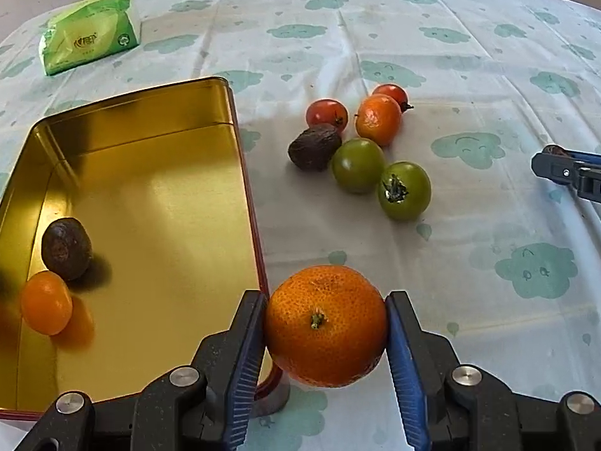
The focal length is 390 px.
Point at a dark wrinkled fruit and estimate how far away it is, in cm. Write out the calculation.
Pixel: (316, 144)
Opposite edges: (297, 166), (335, 128)
Apparent size = sqrt((335 - 297)^2 + (166 - 128)^2) = 54 px
Real size: about 3.9 cm
Depth = focal length * real size / apparent size = 390 * 3.9 / 54 = 28.2 cm
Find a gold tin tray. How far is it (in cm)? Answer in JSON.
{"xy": [150, 173], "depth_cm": 28.7}
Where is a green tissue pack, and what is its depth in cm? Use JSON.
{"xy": [97, 26], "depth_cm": 39.1}
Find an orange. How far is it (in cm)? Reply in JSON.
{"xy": [327, 327], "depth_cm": 9.6}
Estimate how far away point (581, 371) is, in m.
0.189
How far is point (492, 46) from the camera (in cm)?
45.1
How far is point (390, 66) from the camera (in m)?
0.395
